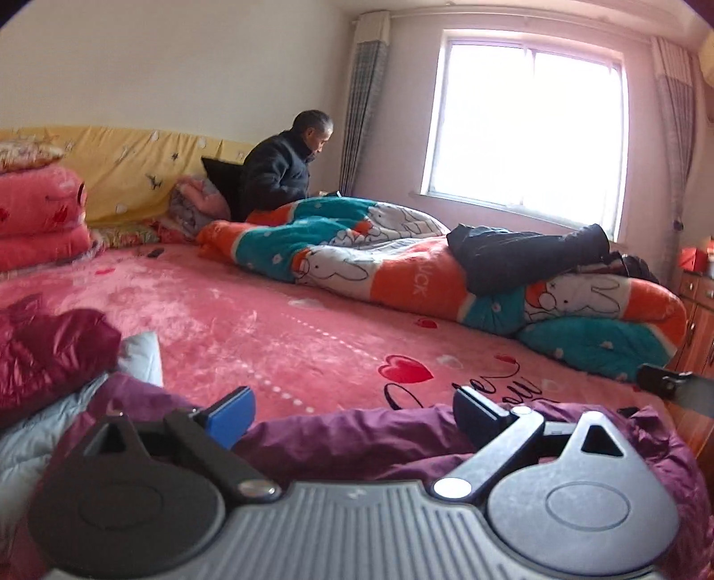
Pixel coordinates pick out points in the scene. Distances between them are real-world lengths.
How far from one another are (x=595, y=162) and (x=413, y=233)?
57.81 inches

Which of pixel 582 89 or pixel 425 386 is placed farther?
pixel 582 89

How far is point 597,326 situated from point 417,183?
5.809 feet

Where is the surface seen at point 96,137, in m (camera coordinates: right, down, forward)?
(-1.125, -0.758, 0.953)

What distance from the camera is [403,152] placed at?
2060mm

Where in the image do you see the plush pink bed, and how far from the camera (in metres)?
(268, 321), 0.556 metres

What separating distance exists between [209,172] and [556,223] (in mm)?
1916

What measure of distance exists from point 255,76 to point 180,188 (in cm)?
88.7

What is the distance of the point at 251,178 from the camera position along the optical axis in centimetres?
114.7

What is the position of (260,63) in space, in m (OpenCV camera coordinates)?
(-0.576, -1.488, 1.513)

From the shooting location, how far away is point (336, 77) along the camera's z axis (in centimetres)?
200.0

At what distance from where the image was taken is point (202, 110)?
1379 mm

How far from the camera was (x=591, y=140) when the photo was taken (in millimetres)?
1435

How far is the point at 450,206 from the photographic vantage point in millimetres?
1999

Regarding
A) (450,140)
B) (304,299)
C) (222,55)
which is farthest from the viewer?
(450,140)

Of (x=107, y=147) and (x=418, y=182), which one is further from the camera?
(x=418, y=182)

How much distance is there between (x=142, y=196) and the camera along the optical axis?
1204 millimetres

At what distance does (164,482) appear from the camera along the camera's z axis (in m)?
0.055

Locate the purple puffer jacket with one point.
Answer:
(357,440)
